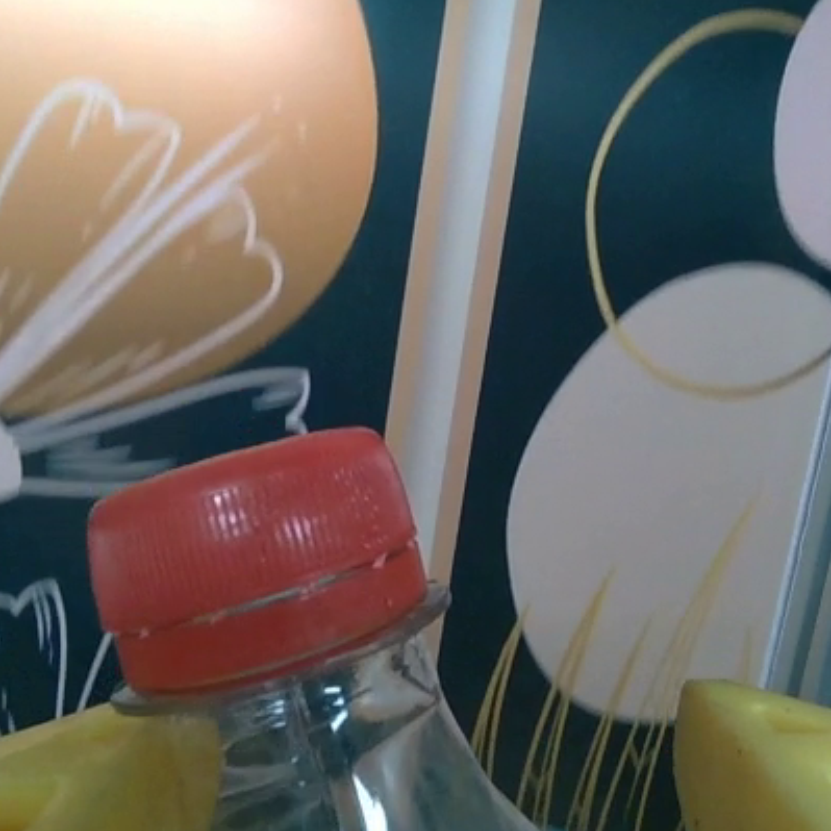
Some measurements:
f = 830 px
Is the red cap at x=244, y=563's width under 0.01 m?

no

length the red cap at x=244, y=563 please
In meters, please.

0.033 m or so.

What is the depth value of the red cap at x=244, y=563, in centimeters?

Roughly 7.8 cm from the viewpoint.

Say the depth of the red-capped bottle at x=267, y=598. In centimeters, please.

I'd estimate 7.7 cm.

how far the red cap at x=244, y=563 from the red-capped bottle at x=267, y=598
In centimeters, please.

I get 0.4 cm.

